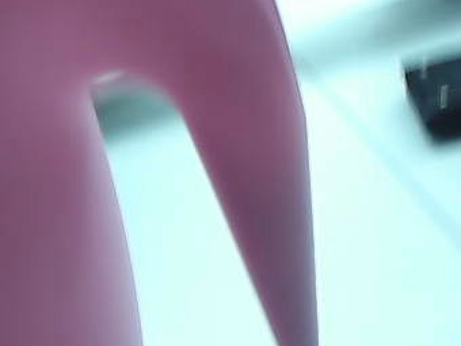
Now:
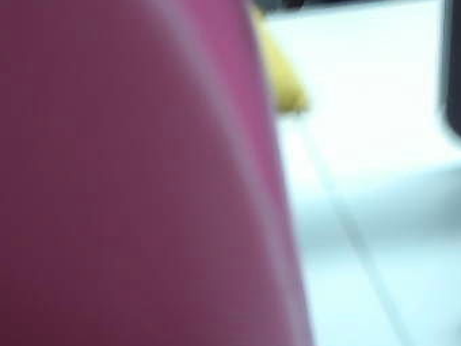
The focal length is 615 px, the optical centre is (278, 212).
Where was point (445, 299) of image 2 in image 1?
[385, 93]
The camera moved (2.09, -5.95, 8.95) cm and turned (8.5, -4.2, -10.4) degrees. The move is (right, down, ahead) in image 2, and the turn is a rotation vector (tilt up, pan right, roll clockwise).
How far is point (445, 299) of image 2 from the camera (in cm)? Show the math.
Same point in image 1: (385, 93)
Lens distortion: small
With the camera's turn undone = (385, 93) rotated by (-8.5, 4.2, 10.4) degrees = (442, 209)
Parallax in y = 209 - 299 = -90 px
Pixels from centre = 209 - 212 = -3 px
Depth = (focal length × move down - pixels from centre × move ahead) / parallax = (615 × (-5.95) - (-3) × 8.95) / (-90) = (-3659.25 - (-26.85)) / (-90) = -3632.4 / (-90) = 40.4 cm
